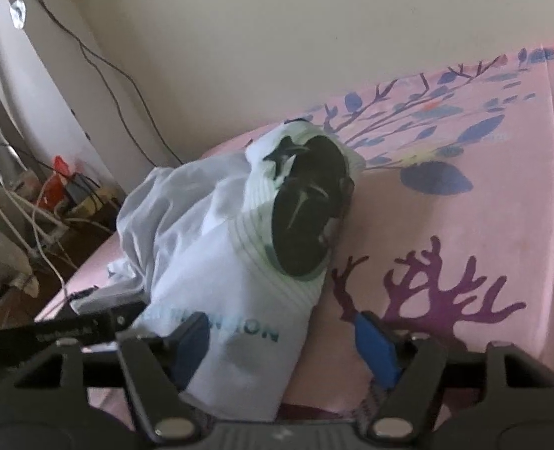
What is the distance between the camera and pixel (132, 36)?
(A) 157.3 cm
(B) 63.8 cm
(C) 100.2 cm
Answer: (B)
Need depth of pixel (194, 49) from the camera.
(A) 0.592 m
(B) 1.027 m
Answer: (A)
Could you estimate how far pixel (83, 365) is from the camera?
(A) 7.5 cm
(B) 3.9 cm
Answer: (A)
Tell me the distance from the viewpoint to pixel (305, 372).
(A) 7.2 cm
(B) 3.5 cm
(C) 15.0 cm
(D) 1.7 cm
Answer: (C)
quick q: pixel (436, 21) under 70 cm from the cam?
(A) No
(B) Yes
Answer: (B)
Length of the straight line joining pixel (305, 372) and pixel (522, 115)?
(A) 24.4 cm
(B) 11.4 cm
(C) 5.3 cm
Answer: (A)
